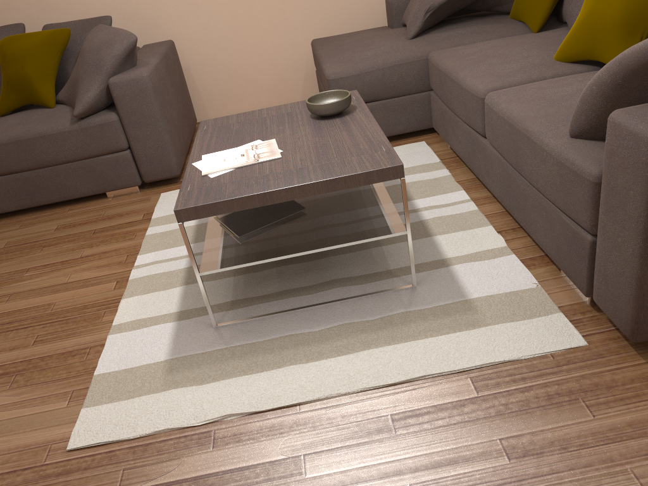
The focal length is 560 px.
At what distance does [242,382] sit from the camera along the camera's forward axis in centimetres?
201

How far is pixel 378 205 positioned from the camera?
243cm

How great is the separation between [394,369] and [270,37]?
365cm

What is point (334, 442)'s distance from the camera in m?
1.72

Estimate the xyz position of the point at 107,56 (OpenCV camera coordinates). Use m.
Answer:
(-1.32, -1.15, 3.44)

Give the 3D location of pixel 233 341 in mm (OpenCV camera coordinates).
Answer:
(-356, 388, 2215)

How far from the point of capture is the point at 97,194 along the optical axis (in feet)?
12.8

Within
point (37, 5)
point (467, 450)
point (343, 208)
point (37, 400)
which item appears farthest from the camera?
point (37, 5)

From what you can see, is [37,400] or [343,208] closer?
[37,400]

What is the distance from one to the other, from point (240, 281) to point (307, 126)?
785 mm

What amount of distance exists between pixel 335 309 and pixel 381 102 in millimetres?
1831

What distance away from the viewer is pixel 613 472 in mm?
1478

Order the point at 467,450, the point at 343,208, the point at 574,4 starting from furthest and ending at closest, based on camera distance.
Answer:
1. the point at 574,4
2. the point at 343,208
3. the point at 467,450

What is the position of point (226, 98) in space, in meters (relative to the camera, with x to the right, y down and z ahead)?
(-0.86, -1.28, 4.98)

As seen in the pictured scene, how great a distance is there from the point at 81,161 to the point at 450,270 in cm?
255

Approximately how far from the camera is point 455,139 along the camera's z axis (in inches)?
128

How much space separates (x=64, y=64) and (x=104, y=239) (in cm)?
158

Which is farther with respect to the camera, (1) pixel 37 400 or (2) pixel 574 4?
(2) pixel 574 4

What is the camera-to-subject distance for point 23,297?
2836 millimetres

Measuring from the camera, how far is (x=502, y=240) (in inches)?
99.1

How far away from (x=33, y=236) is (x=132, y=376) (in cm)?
179

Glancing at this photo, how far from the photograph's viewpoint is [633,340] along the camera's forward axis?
1.77 metres

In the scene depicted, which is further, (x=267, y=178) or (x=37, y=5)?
(x=37, y=5)
